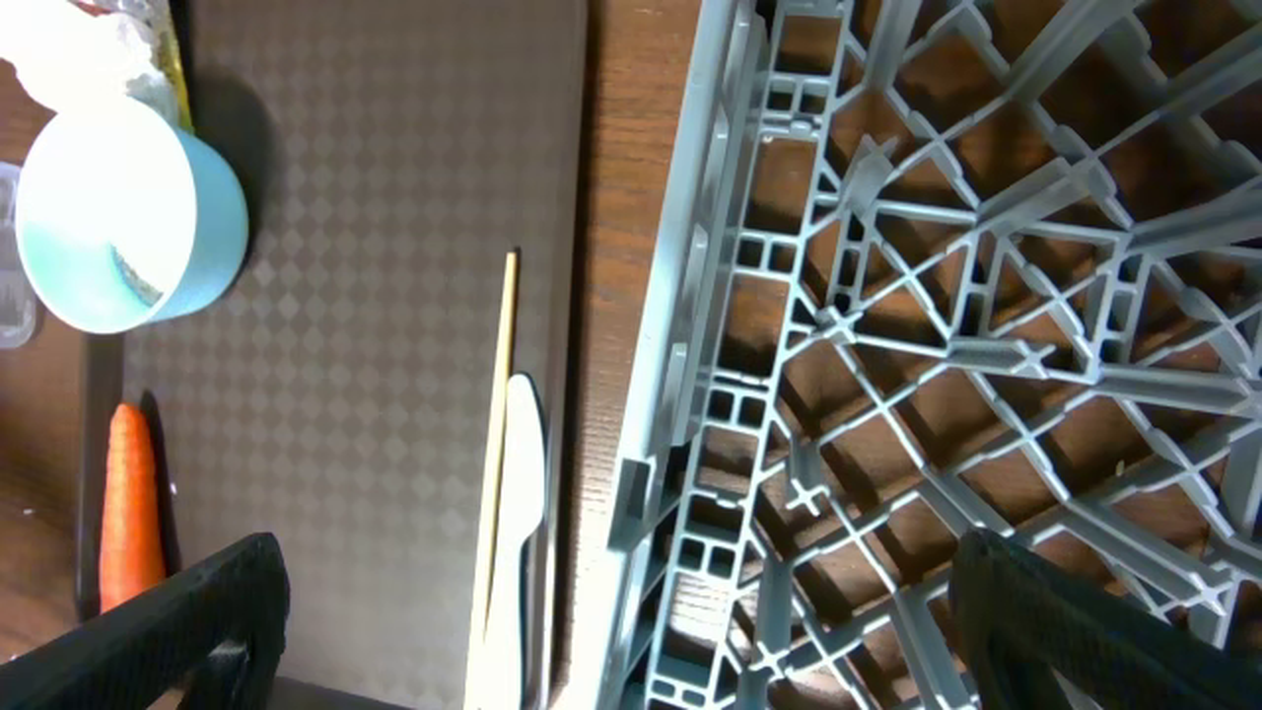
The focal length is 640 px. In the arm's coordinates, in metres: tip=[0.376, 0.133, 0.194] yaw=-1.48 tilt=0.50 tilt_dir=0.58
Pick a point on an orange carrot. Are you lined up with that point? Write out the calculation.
Orange carrot: pixel (133, 570)
Spot straight below the gripper: (738, 435)
Gap right in the image ≈ -0.330 m
Gap up in the image ≈ -0.086 m
Image right, in the arm's axes = (cos(yaw), sin(yaw)) = (cos(-1.48), sin(-1.48)) = (0.091, -0.996)
Image up, in the arm's axes = (-sin(yaw), cos(yaw)) = (0.996, 0.091)
Move = gap right × image right + gap up × image up = -0.330 × (0.091, -0.996) + (-0.086) × (0.996, 0.091) = (-0.116, 0.321) m
Target = tip + move = (0.376, 0.133) + (-0.116, 0.321) = (0.260, 0.454) m
Length of the move = √((-0.116)² + 0.321²) = 0.341 m
Lined up (within 0.02 m)? 0.341 ≥ 0.02, so no
